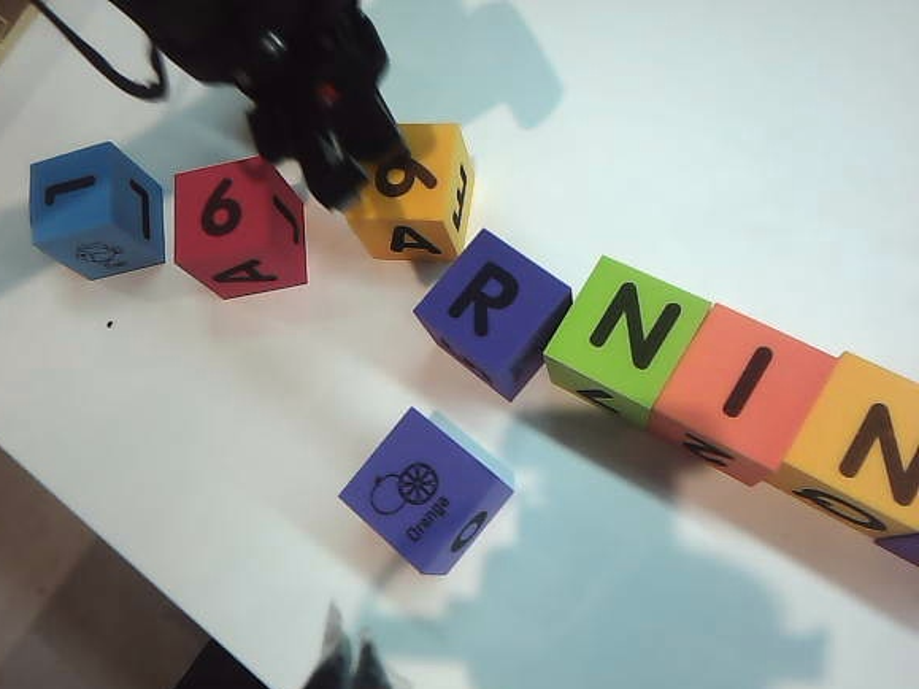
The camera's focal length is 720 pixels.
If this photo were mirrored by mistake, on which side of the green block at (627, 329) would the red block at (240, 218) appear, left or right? Right.
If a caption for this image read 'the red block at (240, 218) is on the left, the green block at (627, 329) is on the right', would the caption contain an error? No.
